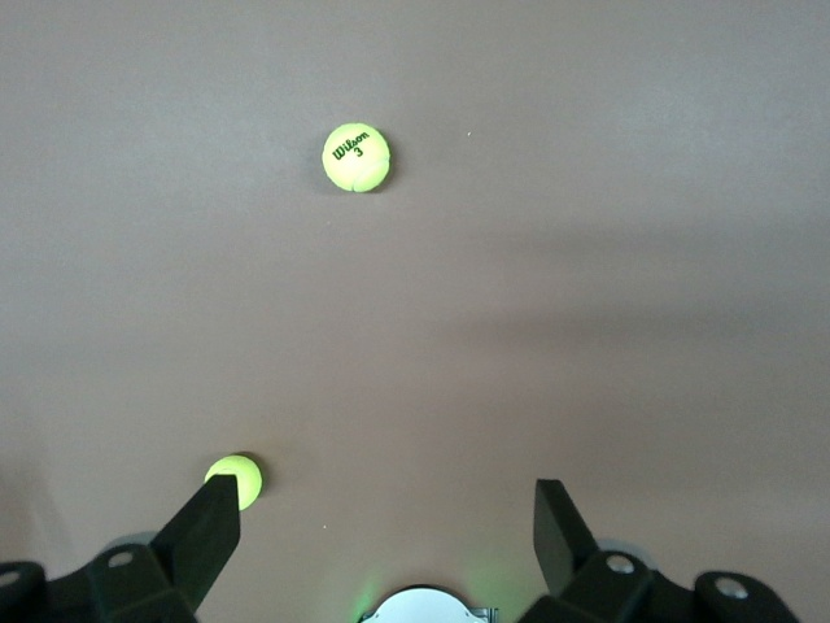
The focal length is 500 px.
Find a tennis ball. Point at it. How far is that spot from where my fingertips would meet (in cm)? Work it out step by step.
Where the fingertips would meet: pixel (387, 507), depth: about 16.4 cm
Tennis ball: pixel (355, 152), depth: about 49.3 cm
Ahead = object depth - fingertip depth = 49.3 - 16.4 = 32.9 cm
Right of the fingertips: about -5.2 cm
Down from the fingertips: about -22.4 cm
Total distance = sqrt(ahead^2 + right^2 + down^2) = sqrt(32.9^2 + (-5.2)^2 + (-22.4)^2) = 40.1 cm
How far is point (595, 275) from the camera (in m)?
0.584
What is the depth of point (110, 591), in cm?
9.8
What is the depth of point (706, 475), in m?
0.651
